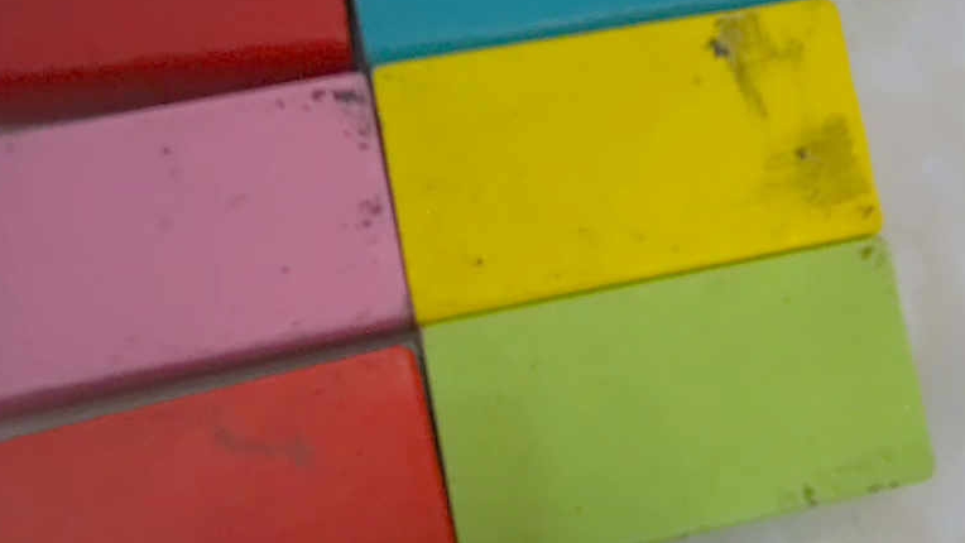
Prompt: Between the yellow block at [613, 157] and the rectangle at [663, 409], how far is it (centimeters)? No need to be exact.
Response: 3 cm

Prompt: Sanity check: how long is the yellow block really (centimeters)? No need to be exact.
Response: 6 cm

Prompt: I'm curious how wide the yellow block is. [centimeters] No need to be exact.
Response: 3 cm

